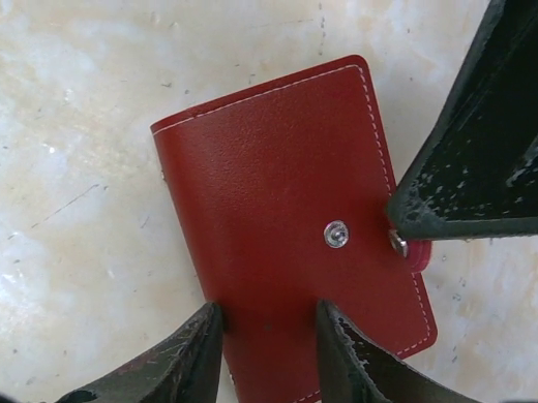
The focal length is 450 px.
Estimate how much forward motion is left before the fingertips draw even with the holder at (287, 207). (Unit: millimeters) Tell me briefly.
About 22 mm along the axis.
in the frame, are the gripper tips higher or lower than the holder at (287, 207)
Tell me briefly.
The gripper tips are lower in the frame.
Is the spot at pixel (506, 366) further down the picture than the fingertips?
Yes.
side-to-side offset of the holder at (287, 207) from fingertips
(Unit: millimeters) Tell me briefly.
6 mm to the right, more or less.
